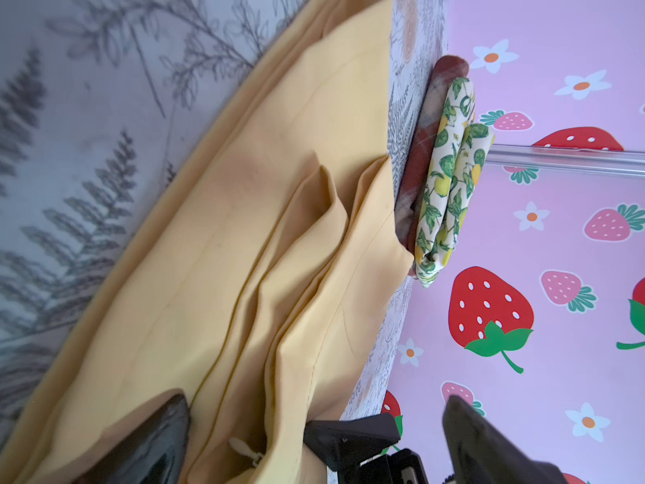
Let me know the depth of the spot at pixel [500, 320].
23.9 inches

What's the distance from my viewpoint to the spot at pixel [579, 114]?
19.3 inches

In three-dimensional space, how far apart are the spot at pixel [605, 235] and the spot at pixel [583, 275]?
3.4 inches

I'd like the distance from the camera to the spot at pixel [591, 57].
15.3 inches

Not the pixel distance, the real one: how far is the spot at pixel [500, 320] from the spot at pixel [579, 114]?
15.5 inches

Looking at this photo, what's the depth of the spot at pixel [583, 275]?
22.2 inches

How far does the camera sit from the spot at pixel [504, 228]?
25.1 inches

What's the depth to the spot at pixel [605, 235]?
22.1 inches

